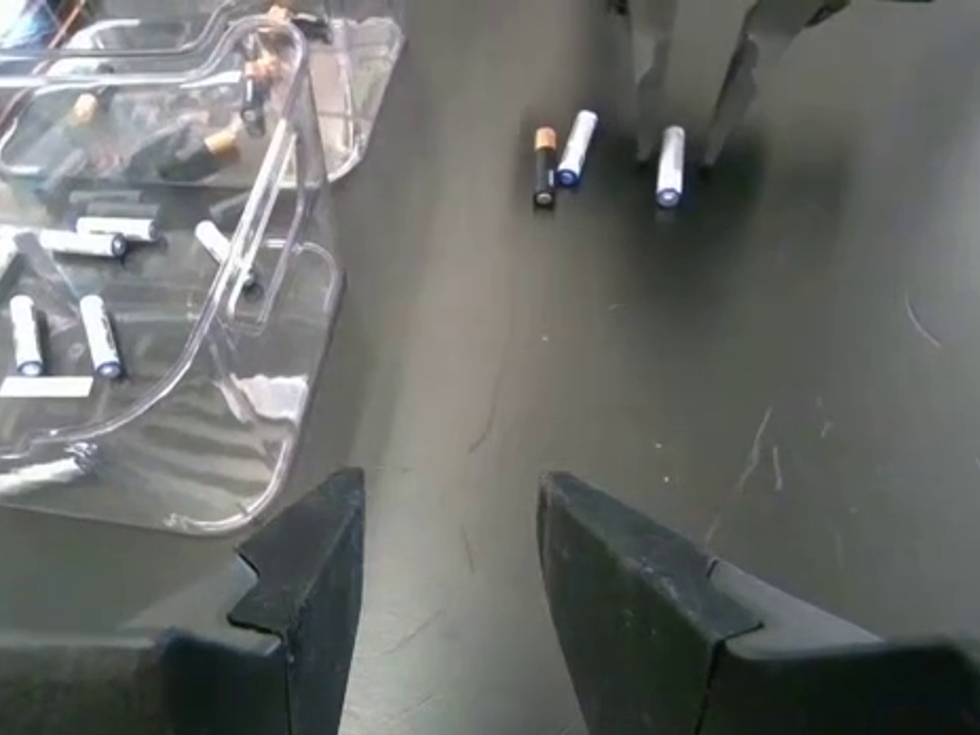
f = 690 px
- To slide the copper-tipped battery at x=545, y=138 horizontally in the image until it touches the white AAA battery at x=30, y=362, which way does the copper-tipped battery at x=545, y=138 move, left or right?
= left
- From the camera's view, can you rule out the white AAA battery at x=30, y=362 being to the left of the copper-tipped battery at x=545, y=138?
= no
